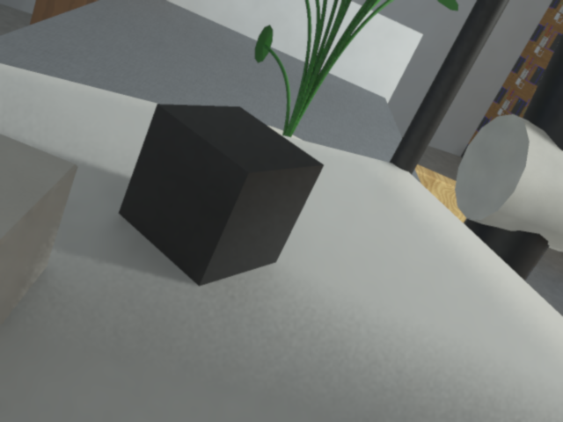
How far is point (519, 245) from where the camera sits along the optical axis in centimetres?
55.3

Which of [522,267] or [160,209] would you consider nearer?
[160,209]

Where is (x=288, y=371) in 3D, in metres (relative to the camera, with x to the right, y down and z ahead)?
(0.002, 0.051, 0.202)

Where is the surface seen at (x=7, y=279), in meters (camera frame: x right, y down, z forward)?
(-0.067, 0.017, 0.155)

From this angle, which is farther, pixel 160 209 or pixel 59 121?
pixel 59 121

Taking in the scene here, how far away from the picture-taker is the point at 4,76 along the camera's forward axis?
311 mm

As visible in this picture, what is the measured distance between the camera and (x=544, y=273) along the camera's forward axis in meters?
3.07

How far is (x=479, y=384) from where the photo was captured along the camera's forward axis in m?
0.24

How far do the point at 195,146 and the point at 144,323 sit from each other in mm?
62

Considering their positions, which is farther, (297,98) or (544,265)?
(544,265)

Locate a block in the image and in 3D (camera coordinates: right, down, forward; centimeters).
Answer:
[216,190], at (-2.2, -0.7, 21.3)

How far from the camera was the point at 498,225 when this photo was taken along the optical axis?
545 millimetres

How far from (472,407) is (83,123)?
0.21 m

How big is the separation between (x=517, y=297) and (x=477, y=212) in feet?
0.73

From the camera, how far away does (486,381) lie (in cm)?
24.8

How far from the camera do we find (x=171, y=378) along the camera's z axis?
17.8 centimetres

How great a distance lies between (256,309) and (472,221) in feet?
1.31

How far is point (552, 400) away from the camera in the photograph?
256 millimetres
